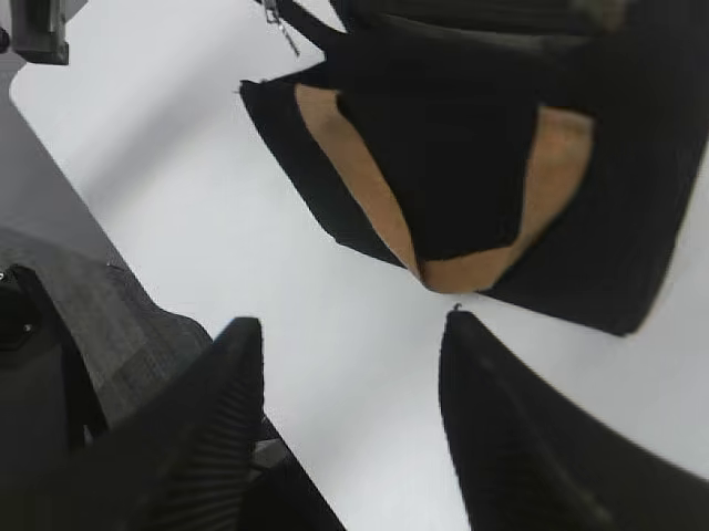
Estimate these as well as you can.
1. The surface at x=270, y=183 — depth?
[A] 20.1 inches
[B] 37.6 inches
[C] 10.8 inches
A
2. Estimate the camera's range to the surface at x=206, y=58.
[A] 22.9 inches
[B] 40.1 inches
A
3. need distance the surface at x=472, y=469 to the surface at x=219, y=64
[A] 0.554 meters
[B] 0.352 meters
A
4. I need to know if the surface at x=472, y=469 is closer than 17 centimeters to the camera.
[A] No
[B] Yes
B
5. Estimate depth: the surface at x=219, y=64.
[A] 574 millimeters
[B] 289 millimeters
A
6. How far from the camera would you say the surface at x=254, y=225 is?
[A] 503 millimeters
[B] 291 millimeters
A
